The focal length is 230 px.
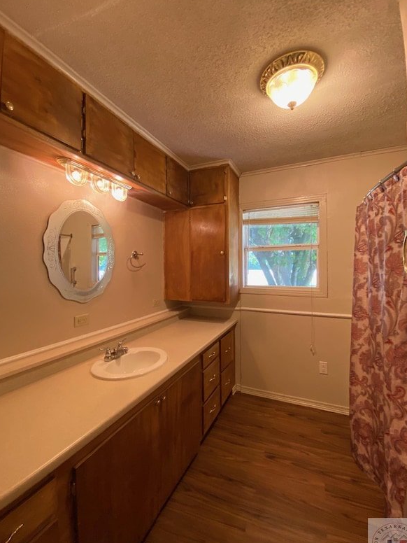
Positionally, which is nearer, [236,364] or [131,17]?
[131,17]

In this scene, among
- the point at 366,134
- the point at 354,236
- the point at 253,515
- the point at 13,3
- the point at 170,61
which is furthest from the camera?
the point at 354,236

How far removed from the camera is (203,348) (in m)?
1.73

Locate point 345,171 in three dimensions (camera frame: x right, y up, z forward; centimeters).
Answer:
(137, 97, 220)

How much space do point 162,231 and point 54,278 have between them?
1.27 meters

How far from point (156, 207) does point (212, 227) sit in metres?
0.61

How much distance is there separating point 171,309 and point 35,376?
145cm

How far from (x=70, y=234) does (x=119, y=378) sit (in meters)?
0.94

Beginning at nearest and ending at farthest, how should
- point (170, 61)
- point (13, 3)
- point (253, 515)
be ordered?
1. point (13, 3)
2. point (170, 61)
3. point (253, 515)

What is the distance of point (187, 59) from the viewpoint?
112cm

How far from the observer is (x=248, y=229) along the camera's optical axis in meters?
2.65

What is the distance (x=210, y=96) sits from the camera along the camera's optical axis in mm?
1366

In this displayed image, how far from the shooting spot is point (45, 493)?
716 mm

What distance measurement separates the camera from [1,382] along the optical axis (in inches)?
41.9

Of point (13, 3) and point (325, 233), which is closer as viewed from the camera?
point (13, 3)

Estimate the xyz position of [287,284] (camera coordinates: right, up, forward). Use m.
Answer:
(0.92, -0.14, 2.51)

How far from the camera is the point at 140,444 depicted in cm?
111

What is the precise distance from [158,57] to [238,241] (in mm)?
1774

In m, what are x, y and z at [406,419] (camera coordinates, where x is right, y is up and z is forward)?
(0.98, -0.72, 1.13)

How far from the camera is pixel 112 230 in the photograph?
5.83 feet

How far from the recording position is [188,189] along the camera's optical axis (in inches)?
92.2

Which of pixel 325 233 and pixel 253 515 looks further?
pixel 325 233

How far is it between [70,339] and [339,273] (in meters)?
2.37
